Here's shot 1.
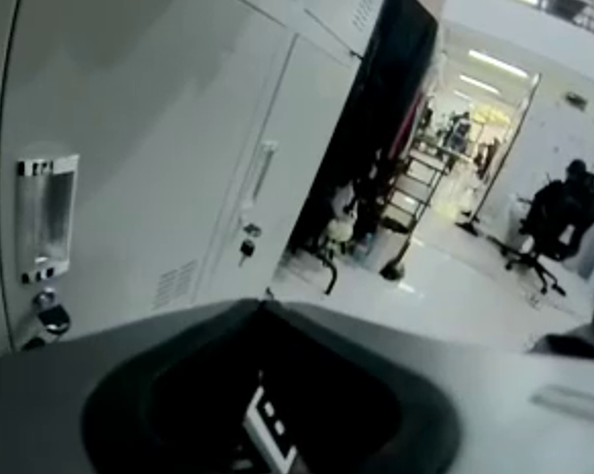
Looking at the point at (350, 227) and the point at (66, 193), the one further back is the point at (350, 227).
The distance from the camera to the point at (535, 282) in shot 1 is 292.6 centimeters.
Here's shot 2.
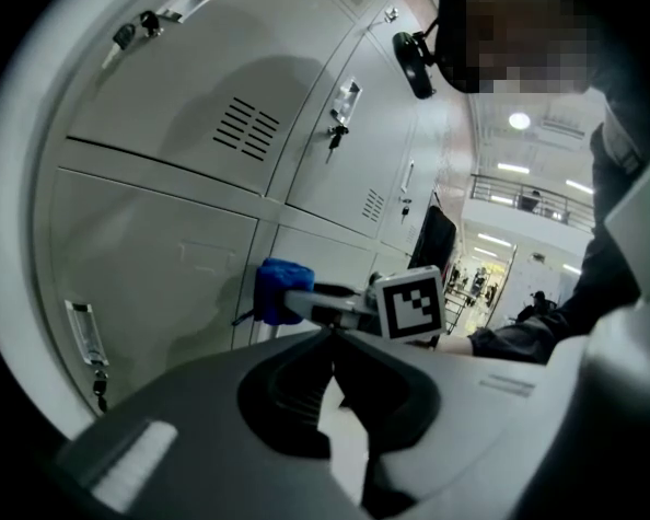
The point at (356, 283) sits 40.8 centimeters from the camera.
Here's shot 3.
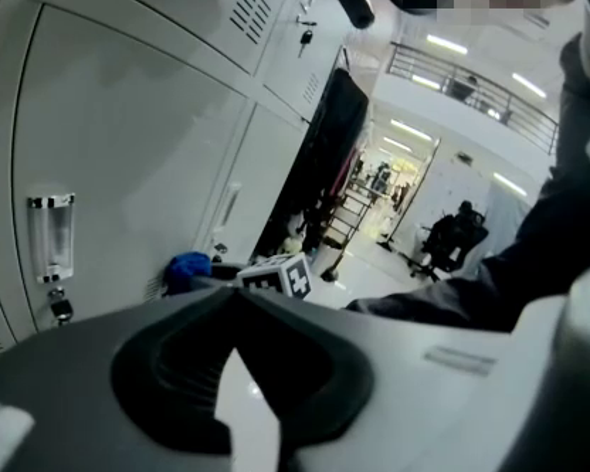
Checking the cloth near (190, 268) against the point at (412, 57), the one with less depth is the cloth near (190, 268).
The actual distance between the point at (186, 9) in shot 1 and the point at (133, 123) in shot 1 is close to 9.5 centimeters.
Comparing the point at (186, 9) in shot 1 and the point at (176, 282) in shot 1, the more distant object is the point at (176, 282) in shot 1.
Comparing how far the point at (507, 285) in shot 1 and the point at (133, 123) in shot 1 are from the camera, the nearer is the point at (133, 123) in shot 1.
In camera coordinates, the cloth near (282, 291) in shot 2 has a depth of 20.3 centimeters.
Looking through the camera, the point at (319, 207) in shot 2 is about 26.0 centimeters away.
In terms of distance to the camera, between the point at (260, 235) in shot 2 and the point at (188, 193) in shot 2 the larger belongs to the point at (260, 235) in shot 2.
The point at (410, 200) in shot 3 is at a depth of 374.5 centimeters.
